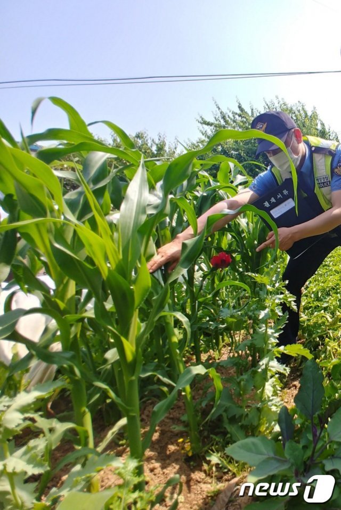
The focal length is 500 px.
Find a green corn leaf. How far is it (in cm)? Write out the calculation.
Position in the image: (134, 217)
Edges: (128, 273), (142, 159)
Apparent size = √((142 - 128)² + (273 - 159)²) = 115 px
True size ≈ 30.5 cm
Distance from the camera = focal length · true size / apparent size = 500 · 30.5 / 115 = 132.6 cm
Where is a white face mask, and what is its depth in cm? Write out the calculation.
Position in the image: (284, 159)
Edges: (272, 162), (300, 155)
Apparent size = √((300 - 272)² + (162 - 155)²) = 29 px
True size ≈ 12.9 cm
Distance from the camera = focal length · true size / apparent size = 500 · 12.9 / 29 = 222.4 cm
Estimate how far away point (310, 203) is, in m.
2.21
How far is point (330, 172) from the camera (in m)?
2.10
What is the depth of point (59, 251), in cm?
126.0
